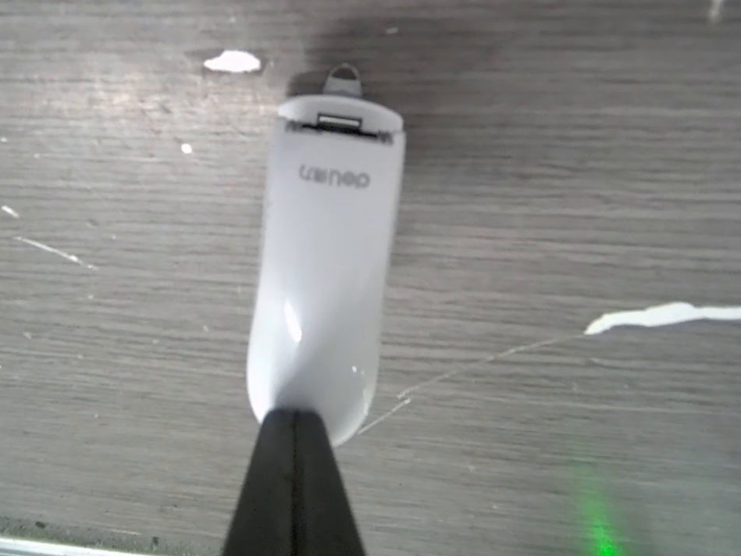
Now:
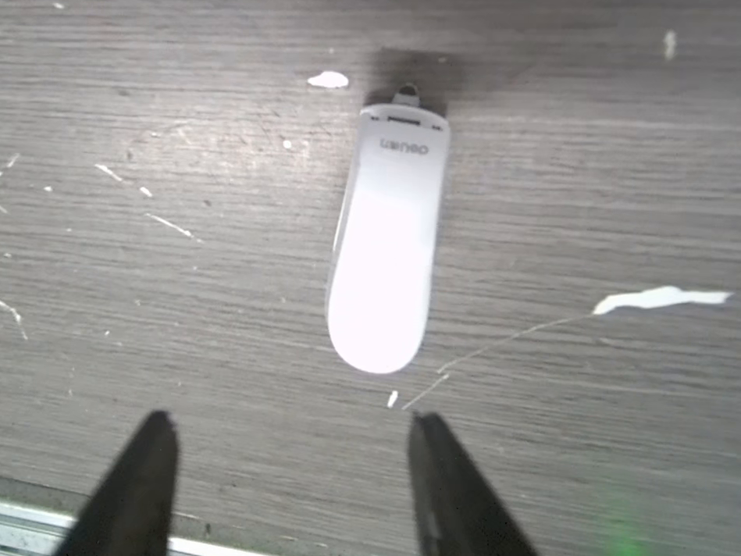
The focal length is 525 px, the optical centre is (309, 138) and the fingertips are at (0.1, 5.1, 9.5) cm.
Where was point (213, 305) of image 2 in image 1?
[121, 336]
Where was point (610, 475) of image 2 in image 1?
[593, 487]
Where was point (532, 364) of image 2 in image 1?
[509, 386]
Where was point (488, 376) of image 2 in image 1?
[456, 399]
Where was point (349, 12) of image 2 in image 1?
out of view
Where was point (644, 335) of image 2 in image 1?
[644, 354]
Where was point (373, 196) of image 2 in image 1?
[296, 237]
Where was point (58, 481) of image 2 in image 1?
out of view
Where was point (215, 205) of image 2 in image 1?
[102, 225]
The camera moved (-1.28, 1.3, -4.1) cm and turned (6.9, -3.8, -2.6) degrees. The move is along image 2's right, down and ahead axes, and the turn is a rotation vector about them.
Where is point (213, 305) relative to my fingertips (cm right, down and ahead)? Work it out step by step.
Match in image 1: (121, 336)
Lens distortion: small
With the camera's turn undone = (121, 336) rotated by (-6.9, 3.8, 2.6) degrees = (140, 398)
Parallax in y = 398 - 305 = 93 px
Pixels from centre = 398 - 138 = 260 px
Depth = (focal length × move down - pixels from centre × move ahead) / parallax = (525 × 1.3 - 260 × (-4.1)) / 93 = (682.5 - (-1066)) / 93 = 1748.5 / 93 = 18.8 cm
Right of the camera ≈ -3.4 cm
Down from the camera ≈ 5.6 cm
Offset = (right, down, depth) - fingertips = (-3.4, 5.6, 18.8) - (0.1, 5.1, 9.5) = (-3.5, 0.5, 9.3) cm
Is that point where the fingertips would close? no
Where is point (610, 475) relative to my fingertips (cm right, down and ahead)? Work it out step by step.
Match in image 1: (593, 487)
Lens distortion: small
With the camera's turn undone = (593, 487) rotated by (-6.9, 3.8, 2.6) degrees = (651, 620)
Parallax in y = 620 - 475 = 145 px
Pixels from centre = 620 - 138 = 482 px
Depth = (focal length × move down - pixels from centre × move ahead) / parallax = (525 × 1.3 - 482 × (-4.1)) / 145 = (682.5 - (-1976.2)) / 145 = 2658.7 / 145 = 18.3 cm
Right of the camera ≈ 10.6 cm
Down from the camera ≈ 11.0 cm
Offset = (right, down, depth) - fingertips = (10.6, 11.0, 18.3) - (0.1, 5.1, 9.5) = (10.5, 5.9, 8.8) cm
Is that point where the fingertips would close? no
